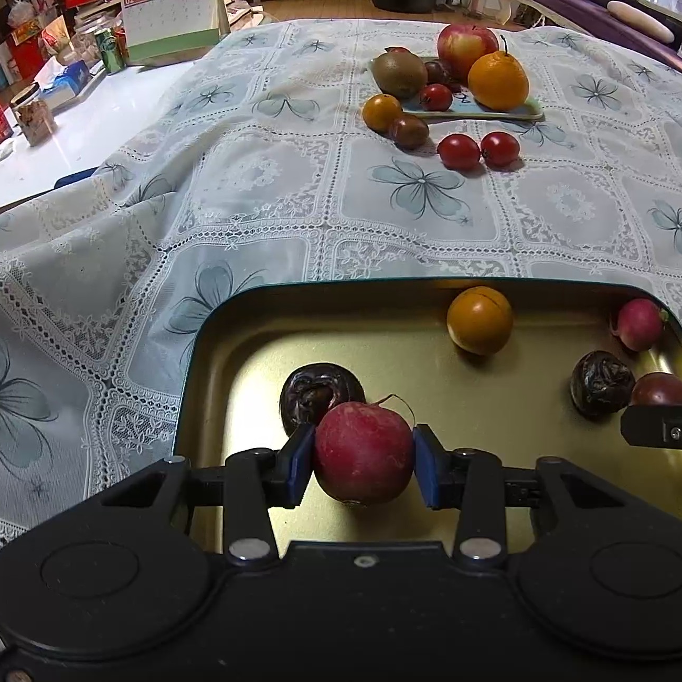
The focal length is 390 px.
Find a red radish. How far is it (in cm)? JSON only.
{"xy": [363, 462], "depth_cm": 12.9}
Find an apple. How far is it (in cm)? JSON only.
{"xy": [462, 43], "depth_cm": 34.5}
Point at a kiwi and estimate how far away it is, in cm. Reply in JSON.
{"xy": [398, 74], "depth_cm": 33.9}
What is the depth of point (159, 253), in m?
0.28
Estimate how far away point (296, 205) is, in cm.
26.6
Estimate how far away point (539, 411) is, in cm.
21.5
